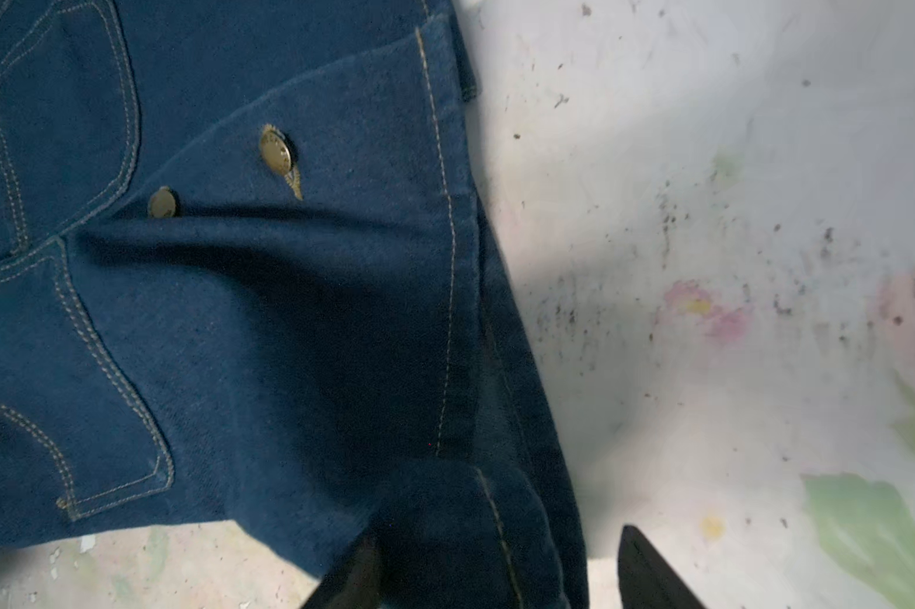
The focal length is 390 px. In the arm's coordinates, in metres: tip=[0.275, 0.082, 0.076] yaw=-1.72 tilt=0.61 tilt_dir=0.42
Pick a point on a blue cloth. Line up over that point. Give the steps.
Blue cloth: pixel (216, 323)
Going straight down, the gripper lands at: (544, 468)
Error right in the picture ≈ -0.115 m
Error up in the picture ≈ 0.052 m
Picture right, in the arm's axes = (cos(yaw), sin(yaw)) = (cos(-1.72), sin(-1.72)) = (-0.149, -0.989)
Picture up, in the arm's axes = (-sin(yaw), cos(yaw)) = (0.989, -0.149)
Move = error right × picture right + error up × picture up = -0.115 × (-0.149, -0.989) + 0.052 × (0.989, -0.149) = (0.069, 0.106) m
New position = tip + move = (0.275, 0.082) + (0.069, 0.106) = (0.344, 0.188) m
Distance to move = √(0.069² + 0.106²) = 0.126 m
Lined up before the move (within 0.02 m)? 0.126 ≥ 0.02, so no
